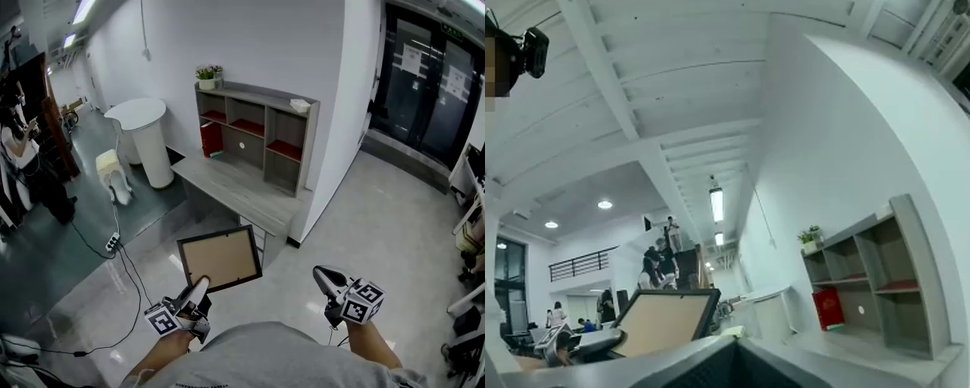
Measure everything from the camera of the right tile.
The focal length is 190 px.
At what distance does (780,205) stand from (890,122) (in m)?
1.333

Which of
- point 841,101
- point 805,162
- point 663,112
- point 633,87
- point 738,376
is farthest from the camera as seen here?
point 663,112

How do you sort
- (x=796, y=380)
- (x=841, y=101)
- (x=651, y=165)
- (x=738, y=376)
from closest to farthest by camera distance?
(x=796, y=380) → (x=738, y=376) → (x=841, y=101) → (x=651, y=165)

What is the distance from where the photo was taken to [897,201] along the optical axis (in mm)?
528

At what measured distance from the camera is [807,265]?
3.944 feet

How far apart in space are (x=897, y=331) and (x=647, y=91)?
2.308m

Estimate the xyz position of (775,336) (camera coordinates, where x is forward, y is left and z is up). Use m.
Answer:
(1.329, -0.423, -1.256)

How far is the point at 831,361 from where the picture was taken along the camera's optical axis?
0.056 m

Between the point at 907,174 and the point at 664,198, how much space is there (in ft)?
8.870

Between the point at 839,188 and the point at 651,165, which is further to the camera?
the point at 651,165

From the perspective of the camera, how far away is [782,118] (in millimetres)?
1480

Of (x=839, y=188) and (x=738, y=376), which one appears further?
(x=839, y=188)

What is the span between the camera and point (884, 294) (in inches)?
22.91

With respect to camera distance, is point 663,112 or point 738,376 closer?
point 738,376

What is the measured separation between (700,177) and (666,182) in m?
0.568

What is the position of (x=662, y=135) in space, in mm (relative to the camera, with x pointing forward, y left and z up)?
(1763, 609, 567)

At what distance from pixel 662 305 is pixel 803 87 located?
133.7cm

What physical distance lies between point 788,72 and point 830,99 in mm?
492

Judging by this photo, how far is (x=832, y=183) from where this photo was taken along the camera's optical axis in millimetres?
999

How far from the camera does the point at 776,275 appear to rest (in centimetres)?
223.5

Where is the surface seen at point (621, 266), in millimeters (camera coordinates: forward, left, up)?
(3045, 1985, -1250)

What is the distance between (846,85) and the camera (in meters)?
0.760

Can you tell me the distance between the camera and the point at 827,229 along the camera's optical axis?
1.090 metres
